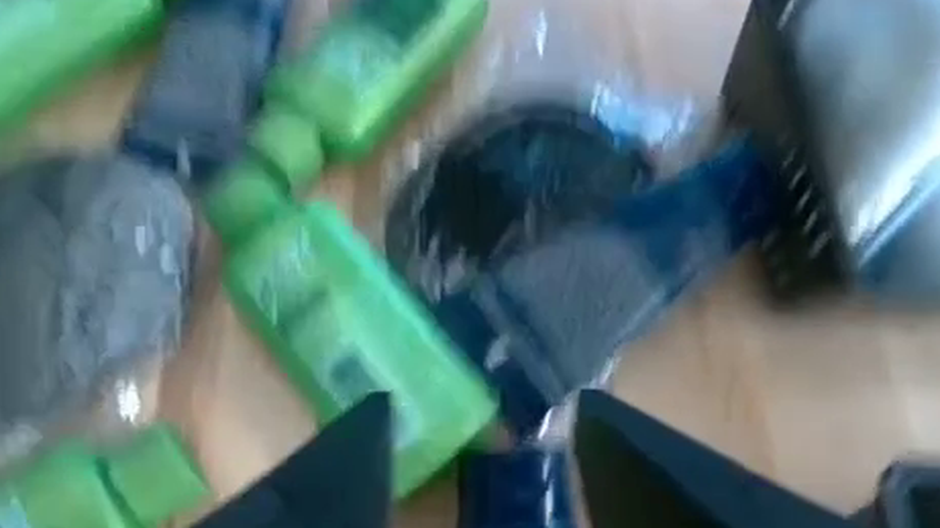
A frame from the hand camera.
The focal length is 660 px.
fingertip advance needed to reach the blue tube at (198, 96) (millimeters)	118
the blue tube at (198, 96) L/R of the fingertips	left
